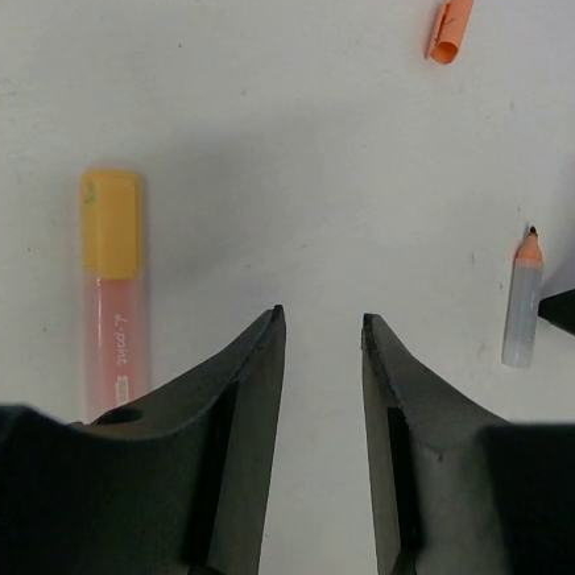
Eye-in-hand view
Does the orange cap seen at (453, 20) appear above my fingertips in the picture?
Yes.
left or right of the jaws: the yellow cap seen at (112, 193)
The yellow cap seen at (112, 193)? left.
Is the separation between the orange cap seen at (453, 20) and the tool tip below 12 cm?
no
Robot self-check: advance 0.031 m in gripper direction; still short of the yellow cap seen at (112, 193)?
yes
